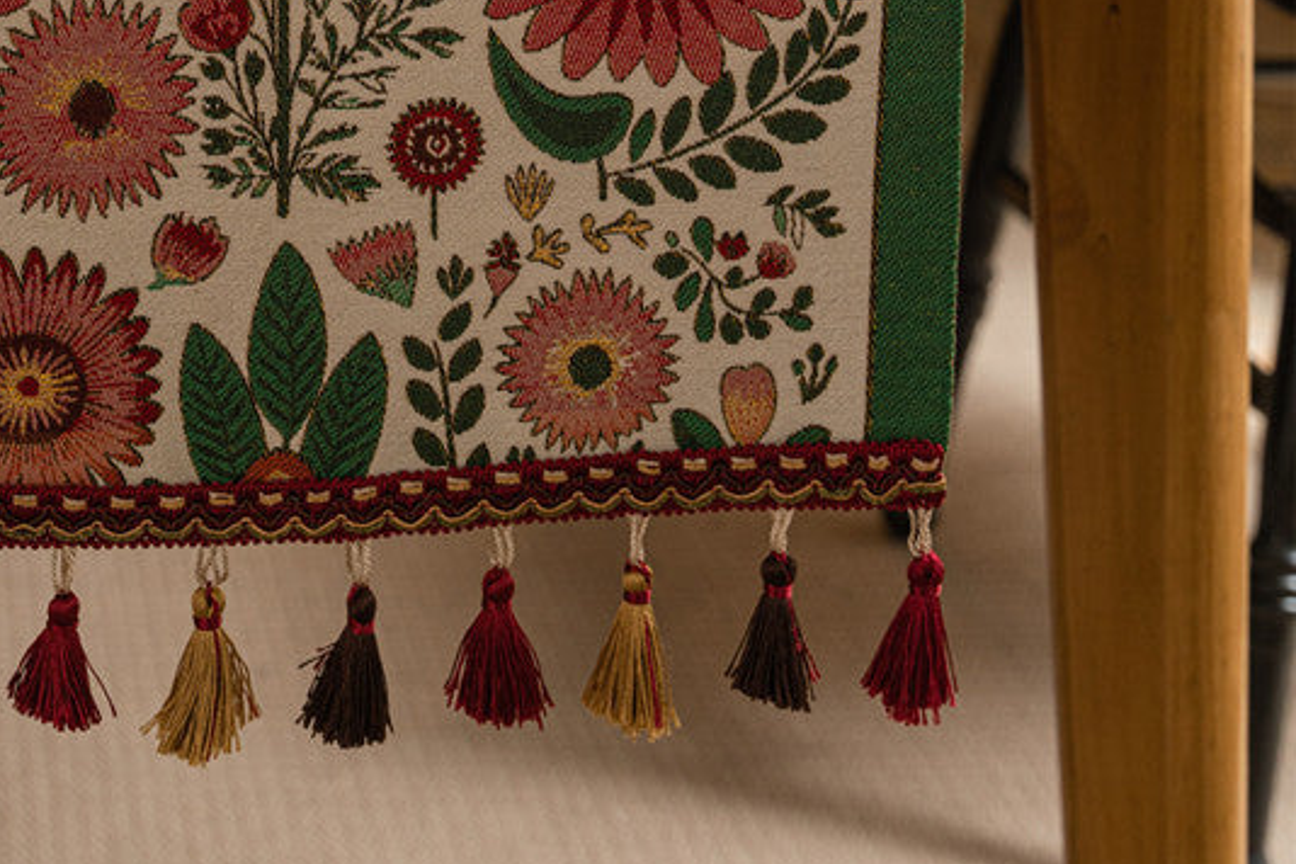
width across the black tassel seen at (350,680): 0.8 inches
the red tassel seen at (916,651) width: 0.7 inches
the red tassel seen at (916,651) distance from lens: 37.4 inches
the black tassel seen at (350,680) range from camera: 37.1 inches
